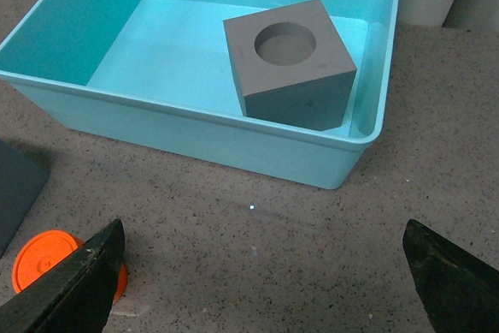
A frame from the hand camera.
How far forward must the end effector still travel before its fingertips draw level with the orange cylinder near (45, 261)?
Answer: ~78 mm
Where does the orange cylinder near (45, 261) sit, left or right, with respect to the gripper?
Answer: Left
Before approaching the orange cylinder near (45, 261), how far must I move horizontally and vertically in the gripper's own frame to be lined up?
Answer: Left by 127 mm, then down by 101 mm
